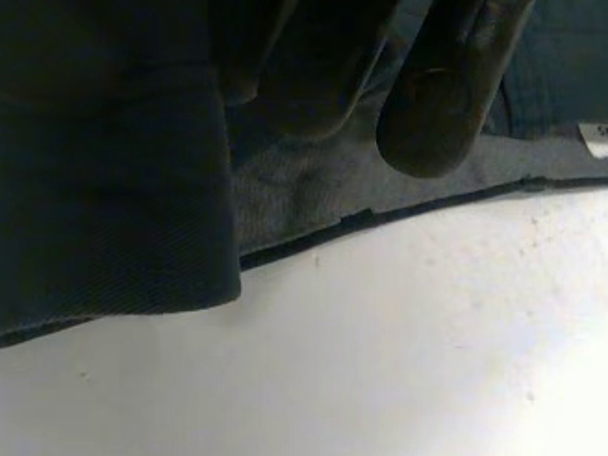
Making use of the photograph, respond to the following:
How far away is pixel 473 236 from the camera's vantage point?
22.7 centimetres

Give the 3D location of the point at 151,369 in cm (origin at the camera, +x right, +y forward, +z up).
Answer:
(-3.6, 17.1, -3.3)

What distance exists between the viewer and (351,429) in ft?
0.625

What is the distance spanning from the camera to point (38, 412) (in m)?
0.157

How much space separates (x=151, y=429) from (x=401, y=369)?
0.070 metres

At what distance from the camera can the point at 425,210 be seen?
0.725 ft

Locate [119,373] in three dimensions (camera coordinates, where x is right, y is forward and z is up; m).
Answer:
(-0.042, 0.167, -0.033)

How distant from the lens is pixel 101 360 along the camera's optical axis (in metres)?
0.166

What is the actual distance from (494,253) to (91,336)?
123 mm

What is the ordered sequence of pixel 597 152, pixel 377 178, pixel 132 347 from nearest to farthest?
1. pixel 132 347
2. pixel 377 178
3. pixel 597 152

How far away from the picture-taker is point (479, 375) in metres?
0.213

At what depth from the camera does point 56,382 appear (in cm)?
16.1

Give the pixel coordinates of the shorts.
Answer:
(78, 219)

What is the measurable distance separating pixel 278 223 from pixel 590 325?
0.106 m

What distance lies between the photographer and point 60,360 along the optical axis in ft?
0.531

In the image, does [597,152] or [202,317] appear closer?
[202,317]

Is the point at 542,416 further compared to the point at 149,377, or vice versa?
the point at 542,416
